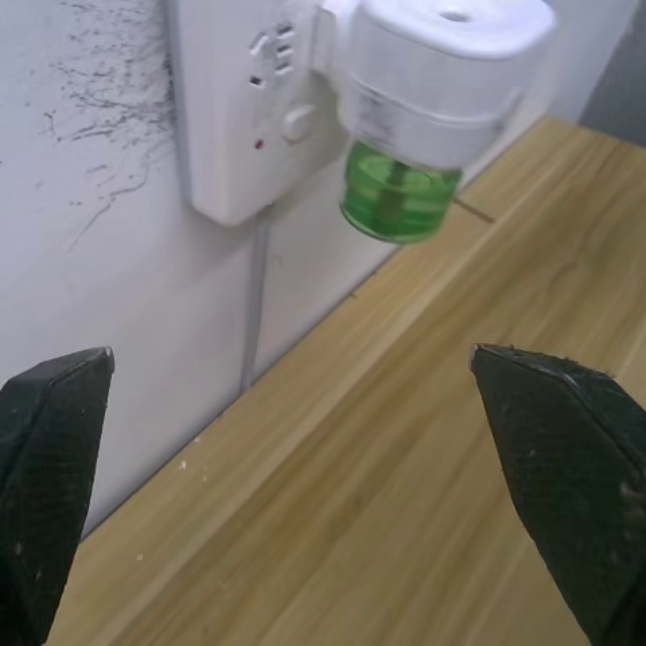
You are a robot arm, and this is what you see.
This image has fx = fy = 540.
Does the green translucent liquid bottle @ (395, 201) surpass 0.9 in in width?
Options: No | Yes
Yes
